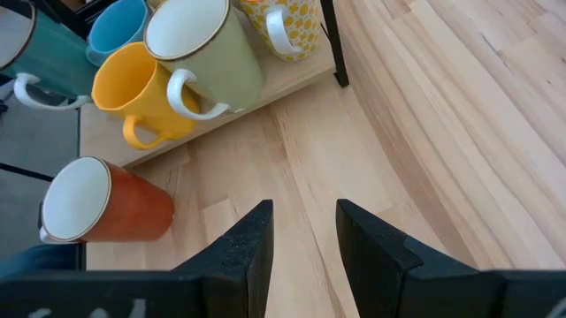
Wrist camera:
please estimate depth for the surface at 390,131
(Unit: cm) Roughly is fine. Leave out the unit. 34
How far is the surface at 180,79 from where the picture was taken? (Unit: cm) Roughly is fine. Leave out the unit. 27
Of the surface at 21,125 and the surface at 525,86, is the latter farther from the camera? no
Depth to the surface at 559,215, please. (Unit: cm) Roughly is fine. Leave out the unit. 27
How far does the surface at 251,176 lie from the point of view of this shot? (Unit: cm) Roughly is fine. Leave out the unit. 38
What's the distance from my viewpoint to the surface at 415,121? (Unit: cm) Roughly is fine. Leave out the unit. 34
